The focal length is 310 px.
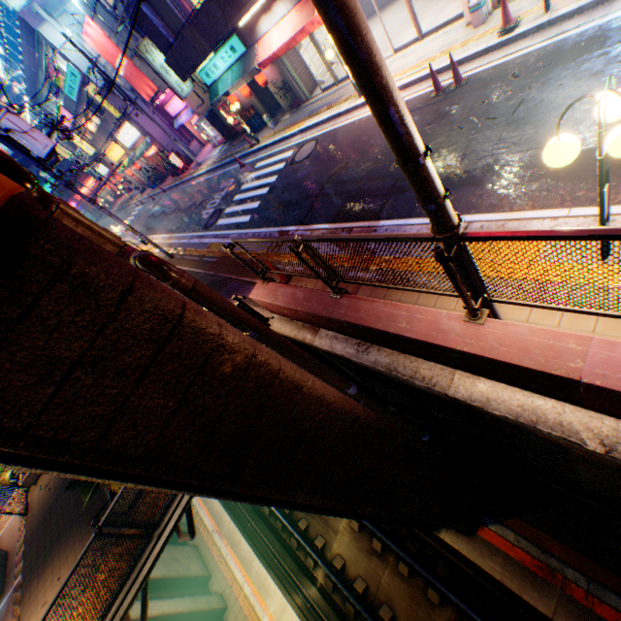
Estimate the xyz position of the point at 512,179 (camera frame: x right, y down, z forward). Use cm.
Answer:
(382, -247, 587)

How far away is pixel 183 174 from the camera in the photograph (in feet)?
91.4

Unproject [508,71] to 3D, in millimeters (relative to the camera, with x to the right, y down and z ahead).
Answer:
(4823, -5813, 7547)

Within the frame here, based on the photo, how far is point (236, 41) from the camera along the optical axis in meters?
14.0

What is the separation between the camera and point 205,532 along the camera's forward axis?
13.7 m

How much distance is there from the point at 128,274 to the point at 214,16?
15308mm

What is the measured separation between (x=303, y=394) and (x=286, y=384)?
29 centimetres

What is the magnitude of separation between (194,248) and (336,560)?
14048 millimetres

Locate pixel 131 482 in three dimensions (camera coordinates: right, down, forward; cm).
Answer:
(-183, 176, 317)

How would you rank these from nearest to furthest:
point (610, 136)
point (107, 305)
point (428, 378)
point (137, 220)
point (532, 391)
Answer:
point (107, 305) → point (610, 136) → point (532, 391) → point (428, 378) → point (137, 220)

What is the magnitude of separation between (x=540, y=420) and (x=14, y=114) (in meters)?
17.5

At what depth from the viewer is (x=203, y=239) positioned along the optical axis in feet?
49.0

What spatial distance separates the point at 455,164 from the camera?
7.05 m

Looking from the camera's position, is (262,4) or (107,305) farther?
(262,4)

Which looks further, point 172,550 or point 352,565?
point 172,550

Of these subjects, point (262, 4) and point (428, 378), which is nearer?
point (428, 378)

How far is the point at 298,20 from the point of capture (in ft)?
38.0

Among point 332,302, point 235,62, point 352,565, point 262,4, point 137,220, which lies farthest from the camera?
point 137,220

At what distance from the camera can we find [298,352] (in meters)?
5.13

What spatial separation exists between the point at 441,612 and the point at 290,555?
226 inches

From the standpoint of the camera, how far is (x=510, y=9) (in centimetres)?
849

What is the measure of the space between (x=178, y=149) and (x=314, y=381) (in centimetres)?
3025

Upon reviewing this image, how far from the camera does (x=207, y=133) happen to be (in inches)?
915
